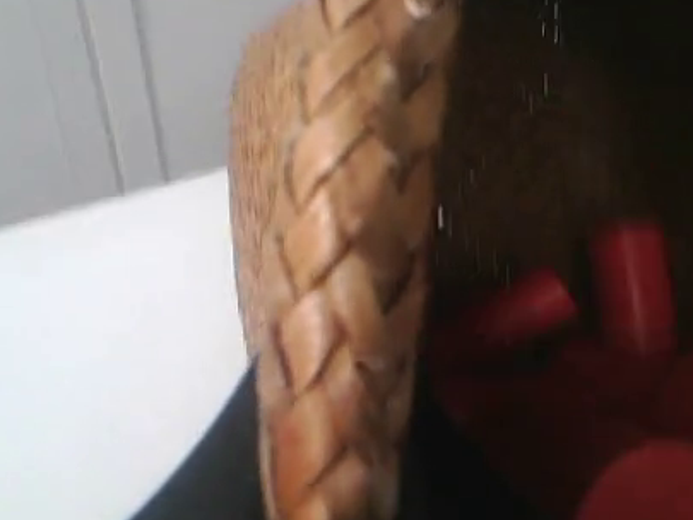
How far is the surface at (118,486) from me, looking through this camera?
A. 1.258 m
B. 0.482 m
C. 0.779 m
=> B. 0.482 m
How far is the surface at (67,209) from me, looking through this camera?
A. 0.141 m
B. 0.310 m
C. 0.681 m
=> C. 0.681 m
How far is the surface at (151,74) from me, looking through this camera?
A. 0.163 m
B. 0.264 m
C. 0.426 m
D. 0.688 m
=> D. 0.688 m
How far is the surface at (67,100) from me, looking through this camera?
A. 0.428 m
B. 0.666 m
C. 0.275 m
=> B. 0.666 m
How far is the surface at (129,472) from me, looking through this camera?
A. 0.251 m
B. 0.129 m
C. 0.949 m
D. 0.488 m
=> D. 0.488 m
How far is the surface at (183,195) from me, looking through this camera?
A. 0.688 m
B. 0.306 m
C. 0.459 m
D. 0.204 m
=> A. 0.688 m
